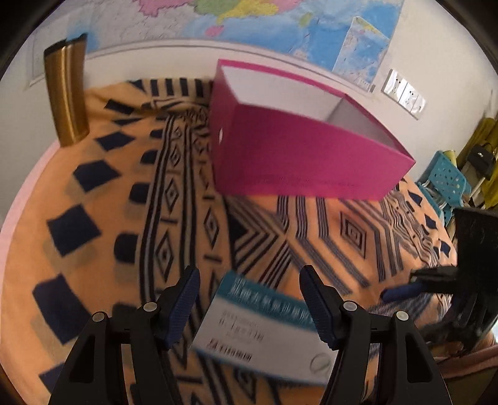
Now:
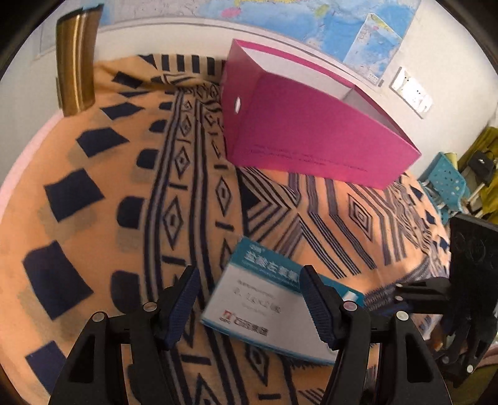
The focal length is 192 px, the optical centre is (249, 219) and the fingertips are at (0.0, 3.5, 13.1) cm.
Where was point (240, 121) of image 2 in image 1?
[223, 153]
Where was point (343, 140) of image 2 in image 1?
[332, 160]
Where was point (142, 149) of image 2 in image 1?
[134, 182]
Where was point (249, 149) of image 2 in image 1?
[236, 178]
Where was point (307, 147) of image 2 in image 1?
[294, 171]
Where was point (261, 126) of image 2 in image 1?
[244, 156]
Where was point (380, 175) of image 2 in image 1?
[375, 186]
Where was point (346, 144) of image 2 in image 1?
[335, 163]
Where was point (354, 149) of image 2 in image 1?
[345, 166]
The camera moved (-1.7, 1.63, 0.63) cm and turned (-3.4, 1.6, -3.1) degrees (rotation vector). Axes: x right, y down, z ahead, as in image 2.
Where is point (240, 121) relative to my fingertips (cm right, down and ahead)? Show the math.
In image 1: (223, 153)
Lens distortion: small
Corrected for the turn = (223, 153) rotated by (3.4, -1.6, 3.1) degrees = (221, 138)
Shift in x = 221 - 240 = -19 px
Pixels from centre = 221 - 249 = -28 px
Depth = (focal length · move right - pixels from centre · move ahead) / shift = (192 · (-1.7) - (-28) · 0.63) / (-19) = (-326.4 - (-17.64)) / (-19) = -308.76 / (-19) = 16.3 cm
Right of the camera ≈ -0.9 cm
Down from the camera ≈ -9.1 cm
From the fingertips = (right, down, depth) - fingertips = (-0.9, -9.1, 16.3) - (0.0, 3.5, 13.1) = (-0.9, -12.6, 3.2) cm
Is that point where the fingertips would close? no
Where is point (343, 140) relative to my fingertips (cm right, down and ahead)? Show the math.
In image 1: (332, 160)
Lens distortion: too large to triangulate
Depth by eye ≈ 18.3 cm
Right of the camera ≈ 10.5 cm
Down from the camera ≈ -8.7 cm
From the fingertips = (right, down, depth) - fingertips = (10.5, -8.7, 18.3) - (0.0, 3.5, 13.1) = (10.5, -12.2, 5.2) cm
Is that point where the fingertips would close? no
